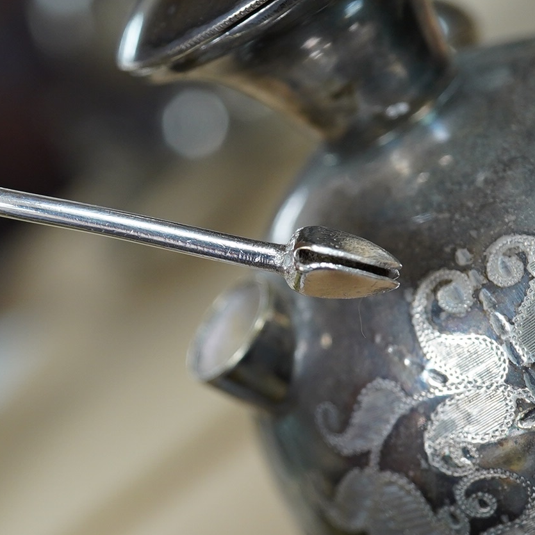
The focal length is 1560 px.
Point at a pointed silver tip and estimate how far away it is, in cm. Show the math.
Pixel: (338, 264)
Edge pixels: (288, 254), (400, 275)
Span in the image = √((400 - 288)² + (275 - 254)²) = 114 px
Real span ≈ 1.0 cm
Distance = focal length × real span / span in the image = 1560 × 1.0 / 114 = 13.7 cm
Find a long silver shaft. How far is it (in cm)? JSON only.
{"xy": [101, 222], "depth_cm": 14.6}
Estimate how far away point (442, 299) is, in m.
0.15
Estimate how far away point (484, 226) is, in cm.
15.3
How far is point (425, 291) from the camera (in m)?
0.15
